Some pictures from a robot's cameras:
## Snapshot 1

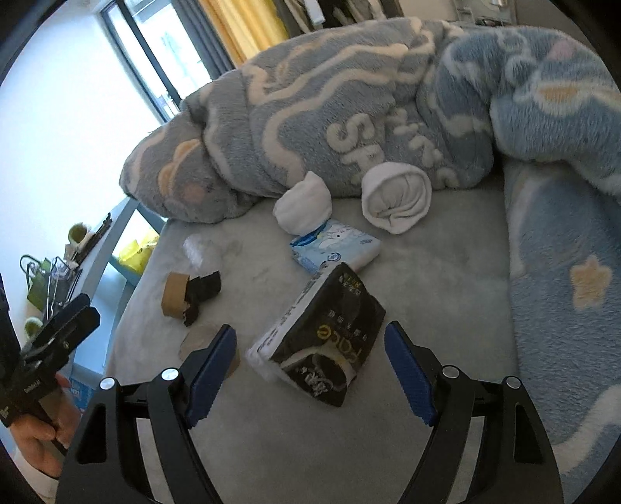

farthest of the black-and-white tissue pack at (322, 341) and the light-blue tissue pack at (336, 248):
light-blue tissue pack
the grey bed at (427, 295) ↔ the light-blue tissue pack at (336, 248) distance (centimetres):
8.1
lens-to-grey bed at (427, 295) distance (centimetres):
15.8
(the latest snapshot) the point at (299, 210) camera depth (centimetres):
22.0
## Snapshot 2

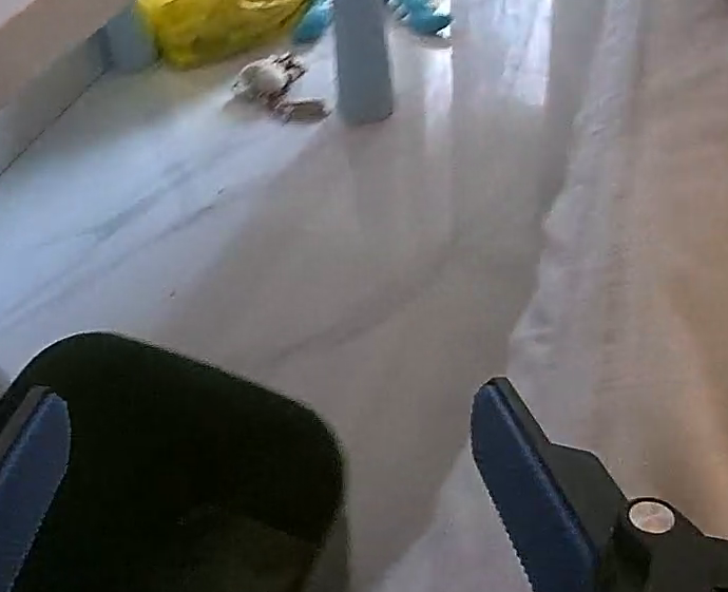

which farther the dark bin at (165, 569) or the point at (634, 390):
dark bin at (165, 569)
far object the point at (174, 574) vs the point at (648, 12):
point at (174, 574)
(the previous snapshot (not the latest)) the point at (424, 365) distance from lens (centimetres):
7.3
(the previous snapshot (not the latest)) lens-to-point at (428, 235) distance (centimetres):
19.6
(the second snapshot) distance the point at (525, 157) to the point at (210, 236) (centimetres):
43.5
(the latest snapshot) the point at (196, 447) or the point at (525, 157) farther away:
point at (525, 157)
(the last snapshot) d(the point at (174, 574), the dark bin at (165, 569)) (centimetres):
1.1
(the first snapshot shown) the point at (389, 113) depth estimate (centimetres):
21.8
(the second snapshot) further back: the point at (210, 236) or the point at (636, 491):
point at (210, 236)
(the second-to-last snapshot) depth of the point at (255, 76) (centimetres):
23.5
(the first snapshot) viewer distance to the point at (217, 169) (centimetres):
26.0
